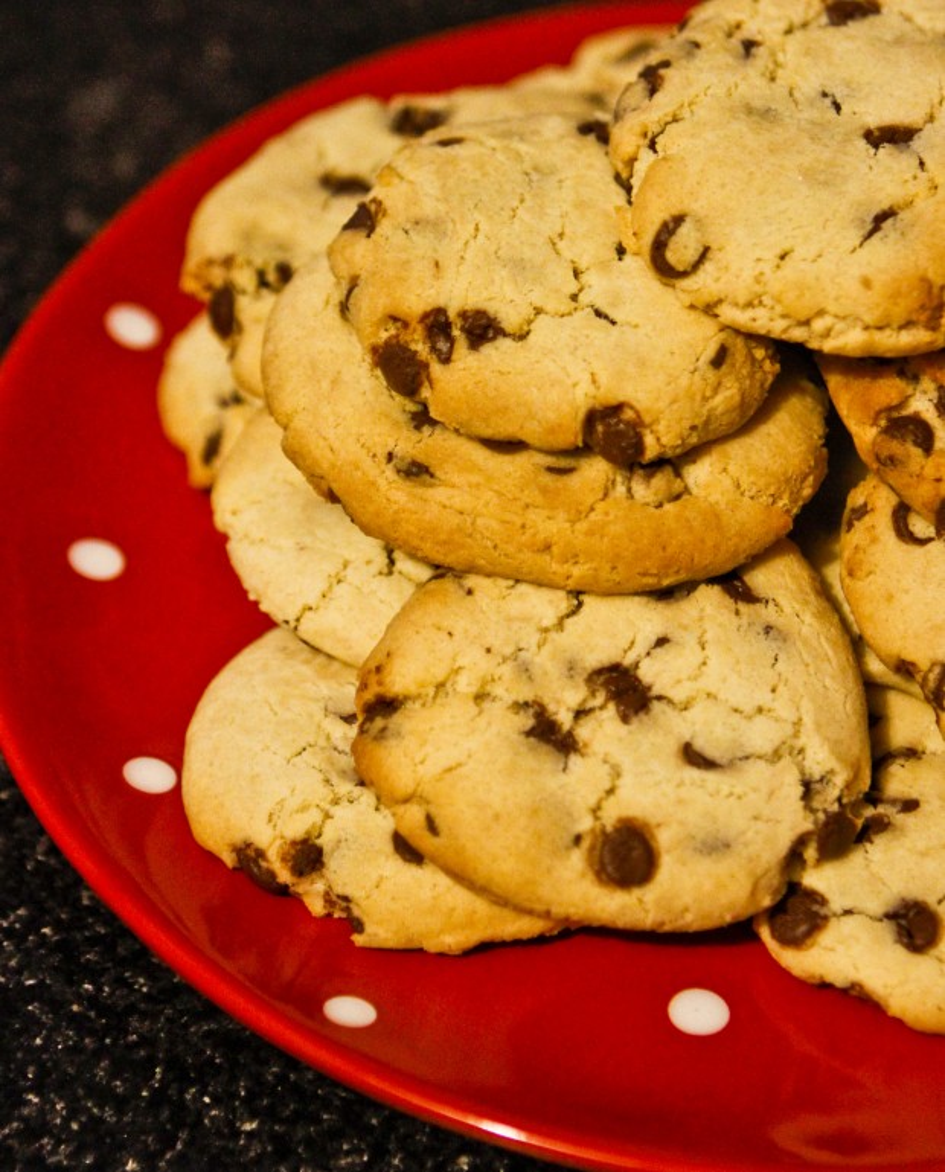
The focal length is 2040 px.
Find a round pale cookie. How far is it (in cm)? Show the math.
Position in the image: (526, 482)
Edges: (275, 413), (787, 528)
Size in the image = sqrt((787 - 275)^2 + (528 - 413)^2) = 525 px
Actual size ≈ 7.3 cm
Depth = focal length * actual size / size in the image = 2040 * 7.3 / 525 = 28.4 cm
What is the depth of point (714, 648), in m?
0.29
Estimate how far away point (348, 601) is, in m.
0.30
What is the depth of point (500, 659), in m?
0.28
